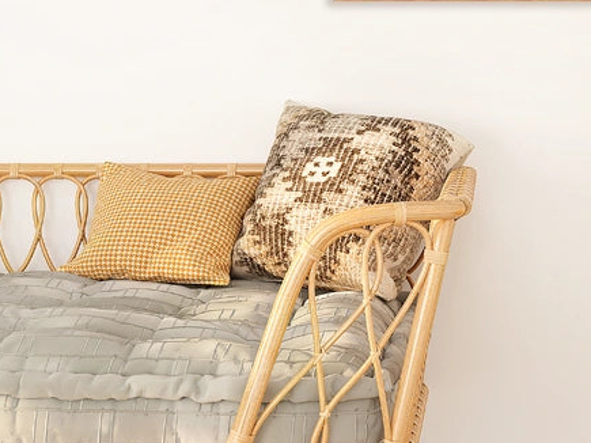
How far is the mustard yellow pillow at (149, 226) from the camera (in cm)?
268.4
